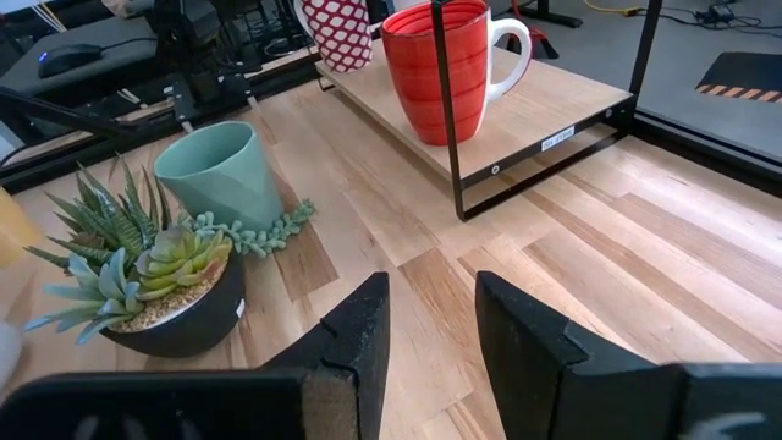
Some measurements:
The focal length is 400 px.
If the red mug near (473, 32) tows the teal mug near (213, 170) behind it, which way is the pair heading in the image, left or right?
right

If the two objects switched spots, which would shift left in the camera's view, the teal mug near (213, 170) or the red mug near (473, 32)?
the red mug

